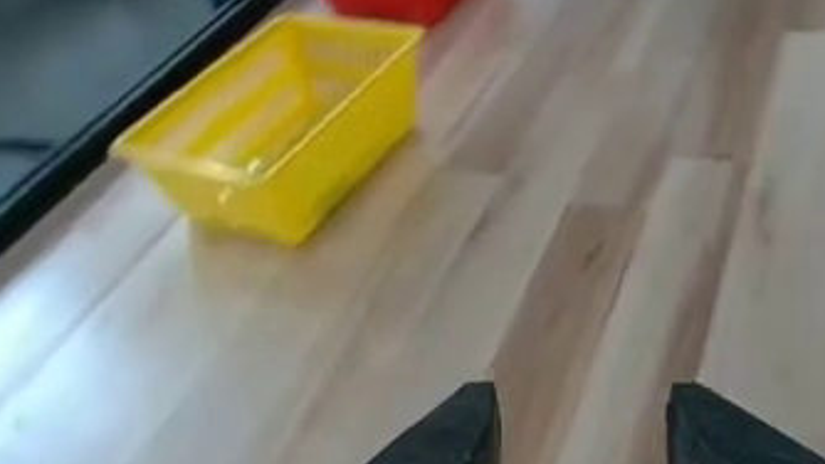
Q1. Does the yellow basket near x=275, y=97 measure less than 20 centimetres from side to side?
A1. Yes.

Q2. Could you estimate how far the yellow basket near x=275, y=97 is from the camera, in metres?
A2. 0.514 metres.

